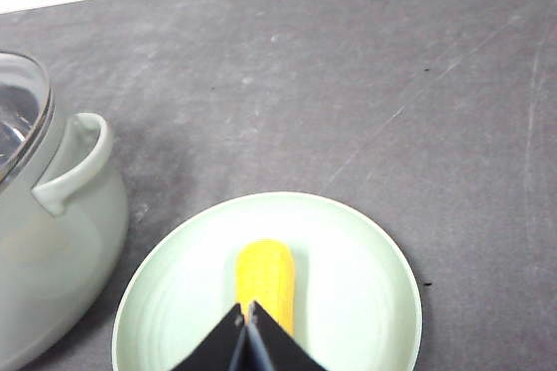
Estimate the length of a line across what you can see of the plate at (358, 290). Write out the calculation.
Real span ≈ 19.9 cm
Edges: (124, 293), (420, 298)
Span in the image = √((420 - 124)² + (298 - 293)²) = 296 px
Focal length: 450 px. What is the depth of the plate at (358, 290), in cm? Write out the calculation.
Depth = focal length × real span / span in the image = 450 × 19.9 / 296 = 30.3 cm
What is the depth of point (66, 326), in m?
0.316
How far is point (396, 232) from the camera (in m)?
0.332
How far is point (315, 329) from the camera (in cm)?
29.6
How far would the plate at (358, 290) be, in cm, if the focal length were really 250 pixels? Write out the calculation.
Depth = focal length × real span / span in the image = 250 × 19.9 / 296 = 16.8 cm
